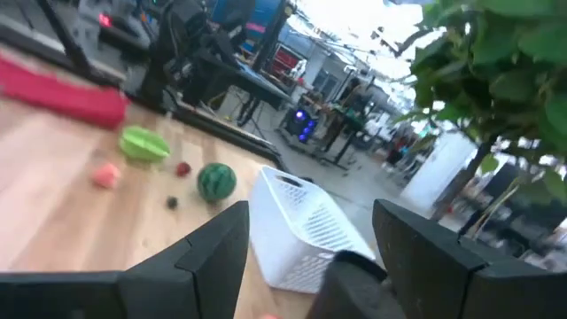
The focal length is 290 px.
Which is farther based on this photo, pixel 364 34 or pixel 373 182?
pixel 373 182

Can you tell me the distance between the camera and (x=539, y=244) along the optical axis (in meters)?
2.326

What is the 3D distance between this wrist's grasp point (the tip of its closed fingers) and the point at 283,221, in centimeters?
26.9

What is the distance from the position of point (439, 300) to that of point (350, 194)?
14.082 feet

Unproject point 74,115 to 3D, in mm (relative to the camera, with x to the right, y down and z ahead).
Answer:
(-333, -73, 453)

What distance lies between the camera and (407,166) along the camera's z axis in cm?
553.5

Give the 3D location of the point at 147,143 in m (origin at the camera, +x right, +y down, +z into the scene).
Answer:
(-0.218, -0.029, 0.455)

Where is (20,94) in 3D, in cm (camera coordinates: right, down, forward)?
(-38.5, -9.8, 41.6)

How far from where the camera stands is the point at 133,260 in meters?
0.291

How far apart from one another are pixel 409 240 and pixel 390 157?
5683 mm

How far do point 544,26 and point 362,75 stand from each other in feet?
16.046

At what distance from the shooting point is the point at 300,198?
1.784 ft

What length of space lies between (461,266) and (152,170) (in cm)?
46.5

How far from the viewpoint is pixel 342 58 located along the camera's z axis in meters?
4.639

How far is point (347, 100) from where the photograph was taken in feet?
15.914

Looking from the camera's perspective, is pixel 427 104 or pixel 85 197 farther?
pixel 85 197

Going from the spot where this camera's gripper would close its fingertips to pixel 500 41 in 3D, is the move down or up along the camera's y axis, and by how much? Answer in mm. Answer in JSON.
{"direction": "up", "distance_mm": 105}

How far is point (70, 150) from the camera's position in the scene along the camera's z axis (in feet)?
1.270

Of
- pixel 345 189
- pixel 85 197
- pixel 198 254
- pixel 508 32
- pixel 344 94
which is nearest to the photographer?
pixel 198 254

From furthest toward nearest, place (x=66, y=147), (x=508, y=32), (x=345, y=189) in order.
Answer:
(x=345, y=189)
(x=66, y=147)
(x=508, y=32)

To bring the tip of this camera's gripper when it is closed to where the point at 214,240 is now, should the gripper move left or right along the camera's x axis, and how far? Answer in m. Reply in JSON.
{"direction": "left", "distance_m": 0.028}

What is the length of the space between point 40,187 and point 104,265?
12.2 cm

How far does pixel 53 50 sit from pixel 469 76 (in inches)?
30.01

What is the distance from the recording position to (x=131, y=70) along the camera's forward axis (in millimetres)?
768

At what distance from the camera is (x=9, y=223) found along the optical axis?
0.254m

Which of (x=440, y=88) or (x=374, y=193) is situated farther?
(x=374, y=193)

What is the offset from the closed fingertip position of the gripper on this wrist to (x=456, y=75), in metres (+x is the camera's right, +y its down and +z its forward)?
(0.132, -0.090, 0.129)
